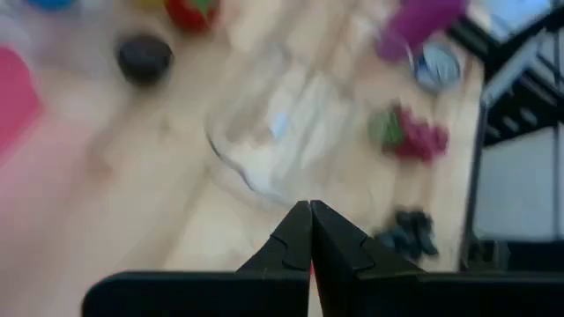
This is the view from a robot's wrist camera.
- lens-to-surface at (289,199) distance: 14 inches
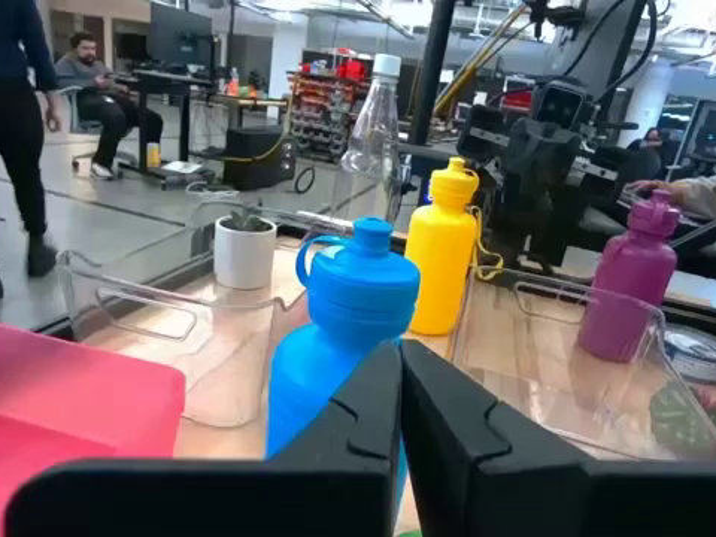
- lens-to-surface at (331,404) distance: 3 inches
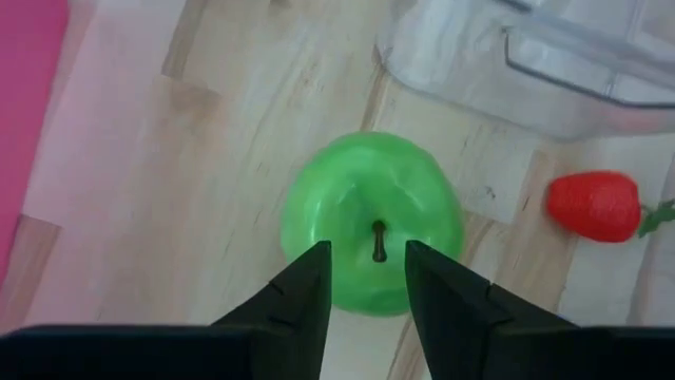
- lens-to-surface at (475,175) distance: 8 inches
